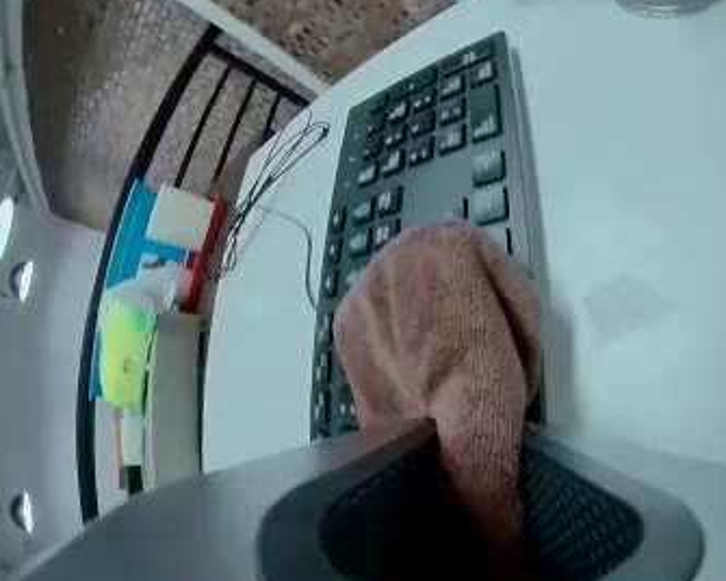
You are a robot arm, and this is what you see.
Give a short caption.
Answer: Gripper wiping a keyboard with a cloth
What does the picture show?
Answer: A gripper holds a brown cloth against a black keyboard on a white desk, with cables and a shelf of assorted items to the left.
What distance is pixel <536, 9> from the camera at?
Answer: Approx. 140 millimeters.
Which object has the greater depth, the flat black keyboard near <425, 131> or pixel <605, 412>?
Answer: The flat black keyboard near <425, 131>.
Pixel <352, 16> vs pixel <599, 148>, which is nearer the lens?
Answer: Pixel <599, 148>.
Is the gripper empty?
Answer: No, it is holding something.
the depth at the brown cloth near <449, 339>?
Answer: Approx. 105 millimeters.
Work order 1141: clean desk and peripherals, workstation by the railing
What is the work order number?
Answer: 1141
